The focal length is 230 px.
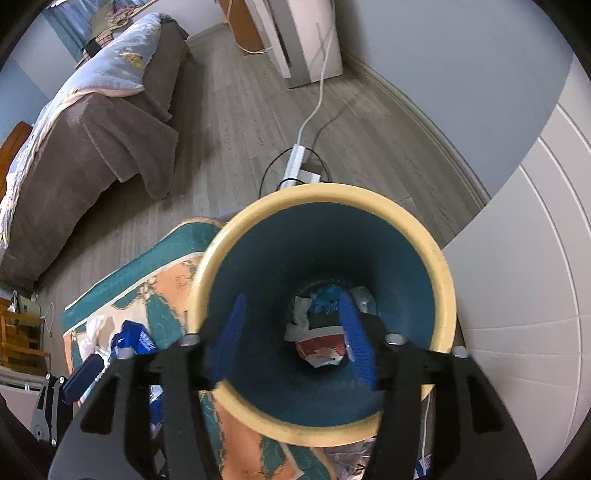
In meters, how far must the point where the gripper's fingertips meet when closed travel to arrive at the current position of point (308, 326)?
0.31

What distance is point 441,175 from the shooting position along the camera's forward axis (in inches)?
18.67

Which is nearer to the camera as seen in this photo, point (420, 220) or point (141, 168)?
point (420, 220)

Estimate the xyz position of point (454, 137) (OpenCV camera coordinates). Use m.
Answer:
(0.385, -0.249, 0.396)

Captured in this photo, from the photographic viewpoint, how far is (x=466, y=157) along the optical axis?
38.5 cm

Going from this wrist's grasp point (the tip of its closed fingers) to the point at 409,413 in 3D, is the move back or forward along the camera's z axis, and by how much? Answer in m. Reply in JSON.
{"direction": "back", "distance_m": 0.088}

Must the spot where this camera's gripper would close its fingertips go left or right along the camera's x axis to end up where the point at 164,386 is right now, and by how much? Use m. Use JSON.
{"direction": "left", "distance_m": 0.039}

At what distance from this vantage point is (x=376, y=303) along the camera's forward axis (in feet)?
1.24

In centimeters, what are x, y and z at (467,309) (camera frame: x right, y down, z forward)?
(32.3, 12.5, 31.2)

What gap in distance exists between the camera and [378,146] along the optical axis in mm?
550

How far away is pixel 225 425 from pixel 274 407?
0.236 ft

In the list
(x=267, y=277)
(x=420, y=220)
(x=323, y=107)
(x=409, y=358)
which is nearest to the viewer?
(x=409, y=358)

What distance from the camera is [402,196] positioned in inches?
19.12

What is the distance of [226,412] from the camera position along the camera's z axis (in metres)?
0.19

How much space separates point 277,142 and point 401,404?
691 mm

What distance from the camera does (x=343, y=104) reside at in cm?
64.1

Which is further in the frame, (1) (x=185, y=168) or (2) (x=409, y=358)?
(1) (x=185, y=168)

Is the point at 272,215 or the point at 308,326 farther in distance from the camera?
the point at 308,326

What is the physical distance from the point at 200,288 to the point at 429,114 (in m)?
0.63

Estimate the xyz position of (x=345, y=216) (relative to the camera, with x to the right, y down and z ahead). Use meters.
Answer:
(0.059, -0.028, 0.245)

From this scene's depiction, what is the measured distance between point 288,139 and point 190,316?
1.917ft

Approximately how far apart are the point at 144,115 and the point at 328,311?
2.591ft

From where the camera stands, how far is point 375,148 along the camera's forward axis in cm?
55.1

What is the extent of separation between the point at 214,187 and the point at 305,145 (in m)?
0.29

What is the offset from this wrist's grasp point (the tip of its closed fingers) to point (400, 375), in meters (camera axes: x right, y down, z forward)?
(0.032, 0.005, -0.074)

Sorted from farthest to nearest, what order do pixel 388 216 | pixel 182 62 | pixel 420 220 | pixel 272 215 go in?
pixel 182 62, pixel 420 220, pixel 272 215, pixel 388 216

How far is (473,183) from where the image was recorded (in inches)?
15.18
